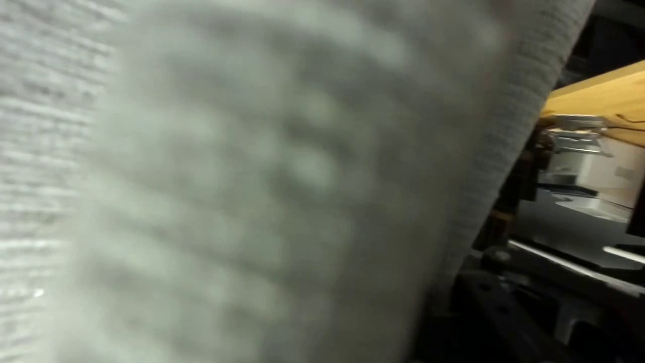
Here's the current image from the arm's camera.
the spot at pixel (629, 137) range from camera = 74 inches.
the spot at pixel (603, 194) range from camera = 80 inches.
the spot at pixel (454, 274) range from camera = 4 inches.
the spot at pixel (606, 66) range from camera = 76 inches.
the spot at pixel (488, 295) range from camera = 4 inches.
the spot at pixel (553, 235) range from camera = 92 inches.
